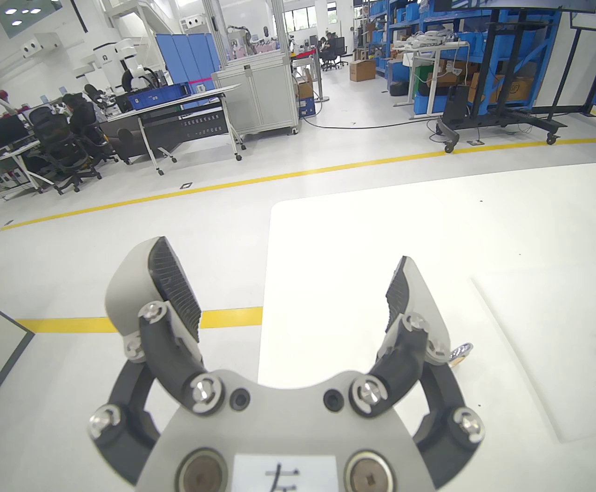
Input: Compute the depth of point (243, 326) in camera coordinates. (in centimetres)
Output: 112.0
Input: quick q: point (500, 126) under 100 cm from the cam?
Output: no
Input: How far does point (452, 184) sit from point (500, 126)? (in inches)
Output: 110.9
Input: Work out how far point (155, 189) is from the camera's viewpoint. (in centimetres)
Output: 253.2
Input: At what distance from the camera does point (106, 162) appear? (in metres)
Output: 3.825
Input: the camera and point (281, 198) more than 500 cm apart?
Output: no
